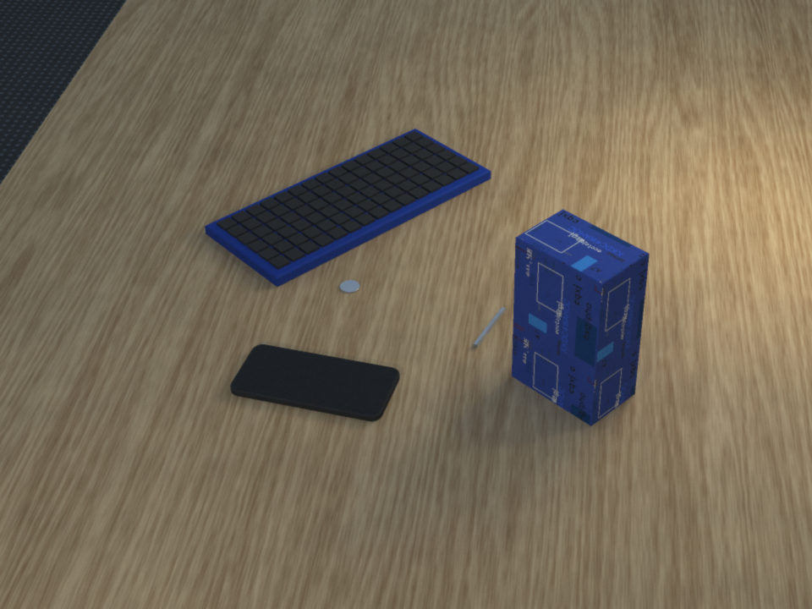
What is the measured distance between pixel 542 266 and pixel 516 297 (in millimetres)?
57

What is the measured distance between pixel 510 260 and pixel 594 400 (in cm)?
26.4

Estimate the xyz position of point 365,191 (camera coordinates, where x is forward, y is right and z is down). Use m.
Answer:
(1.485, -0.044, -0.125)

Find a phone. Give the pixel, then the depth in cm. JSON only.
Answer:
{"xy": [315, 382], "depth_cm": 124.5}

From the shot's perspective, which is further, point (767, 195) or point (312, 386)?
point (767, 195)

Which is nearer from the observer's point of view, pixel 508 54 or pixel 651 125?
pixel 651 125

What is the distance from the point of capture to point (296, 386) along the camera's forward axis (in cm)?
124.2

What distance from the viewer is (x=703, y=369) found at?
4.129 feet

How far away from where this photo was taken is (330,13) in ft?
6.173

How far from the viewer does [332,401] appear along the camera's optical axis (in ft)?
4.017

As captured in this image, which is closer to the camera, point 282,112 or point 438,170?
point 438,170

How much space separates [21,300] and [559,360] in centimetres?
56.0

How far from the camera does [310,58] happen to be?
69.86 inches

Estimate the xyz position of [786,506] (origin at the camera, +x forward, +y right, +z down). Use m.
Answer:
(1.118, 0.316, 0.168)

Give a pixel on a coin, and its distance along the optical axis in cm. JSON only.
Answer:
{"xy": [349, 287], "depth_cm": 137.1}

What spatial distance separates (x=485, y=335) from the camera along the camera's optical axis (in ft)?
4.268

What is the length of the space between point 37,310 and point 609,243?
58.7cm

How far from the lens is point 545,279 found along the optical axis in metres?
1.155

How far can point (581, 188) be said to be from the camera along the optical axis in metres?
1.509
